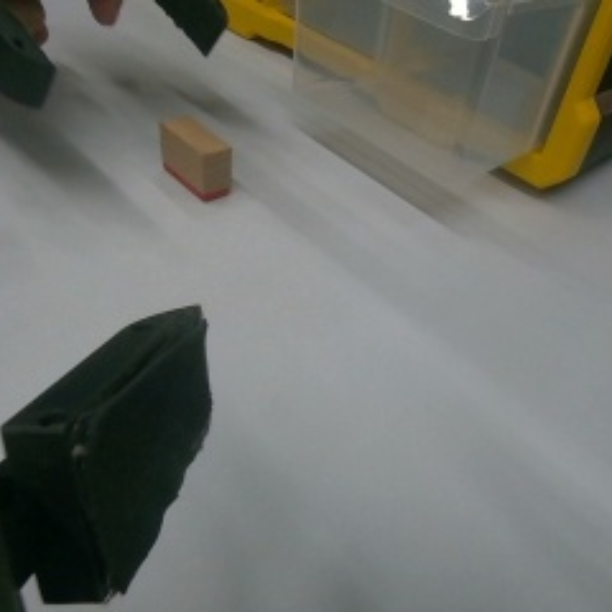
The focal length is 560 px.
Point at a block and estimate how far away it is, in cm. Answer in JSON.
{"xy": [197, 156], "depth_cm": 23.5}
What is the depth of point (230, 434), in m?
0.164
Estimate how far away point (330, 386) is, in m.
0.185
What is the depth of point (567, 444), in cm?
18.4
